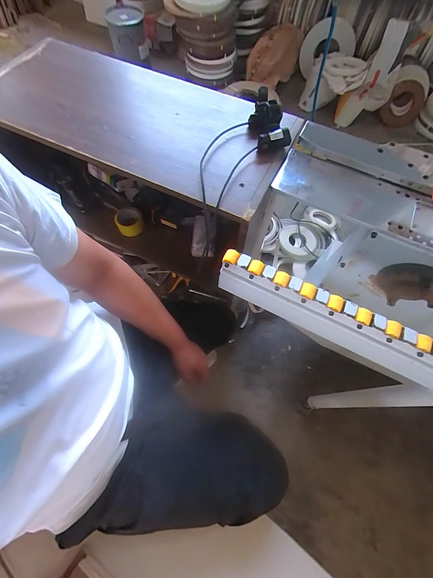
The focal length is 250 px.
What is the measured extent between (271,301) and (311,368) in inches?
33.47

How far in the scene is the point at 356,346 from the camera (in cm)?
45.8

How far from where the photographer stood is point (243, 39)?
1245 mm

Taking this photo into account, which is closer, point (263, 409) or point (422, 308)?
point (422, 308)

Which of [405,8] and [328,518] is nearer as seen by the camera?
[328,518]

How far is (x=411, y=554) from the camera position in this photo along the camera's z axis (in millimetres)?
920

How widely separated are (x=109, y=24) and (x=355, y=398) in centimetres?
225.7

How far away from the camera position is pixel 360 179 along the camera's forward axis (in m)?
0.537

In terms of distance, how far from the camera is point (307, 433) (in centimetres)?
108.2

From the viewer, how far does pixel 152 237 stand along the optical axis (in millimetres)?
905

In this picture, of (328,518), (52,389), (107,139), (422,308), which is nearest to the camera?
(52,389)

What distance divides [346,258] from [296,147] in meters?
0.284

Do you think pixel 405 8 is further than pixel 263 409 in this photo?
Yes

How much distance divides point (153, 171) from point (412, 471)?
4.841 ft

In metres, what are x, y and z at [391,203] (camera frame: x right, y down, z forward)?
(0.374, -0.182, 0.530)

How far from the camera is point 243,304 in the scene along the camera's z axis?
1222mm

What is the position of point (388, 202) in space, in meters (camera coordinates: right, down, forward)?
(0.370, -0.185, 0.532)

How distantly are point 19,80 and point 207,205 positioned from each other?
0.581 m

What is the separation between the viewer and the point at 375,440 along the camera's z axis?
3.490 ft

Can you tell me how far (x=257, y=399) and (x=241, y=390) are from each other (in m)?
0.079

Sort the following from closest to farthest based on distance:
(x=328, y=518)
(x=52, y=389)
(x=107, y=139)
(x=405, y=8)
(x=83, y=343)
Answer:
(x=52, y=389)
(x=83, y=343)
(x=107, y=139)
(x=328, y=518)
(x=405, y=8)

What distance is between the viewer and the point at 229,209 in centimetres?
47.3

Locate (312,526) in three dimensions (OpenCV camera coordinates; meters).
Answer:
(0.368, 0.909, 0.950)
